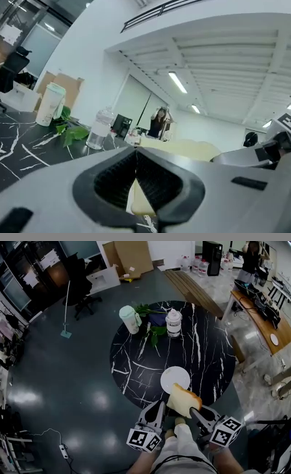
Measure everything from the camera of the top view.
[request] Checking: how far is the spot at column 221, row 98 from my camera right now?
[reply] Maybe 3.62 metres.
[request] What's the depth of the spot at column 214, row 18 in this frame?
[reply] Roughly 0.96 metres.
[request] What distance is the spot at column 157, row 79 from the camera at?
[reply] Maybe 4.36 metres.
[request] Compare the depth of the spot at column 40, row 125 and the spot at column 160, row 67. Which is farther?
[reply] The spot at column 160, row 67, it's more distant.
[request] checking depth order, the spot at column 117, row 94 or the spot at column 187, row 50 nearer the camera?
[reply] Closer: the spot at column 187, row 50
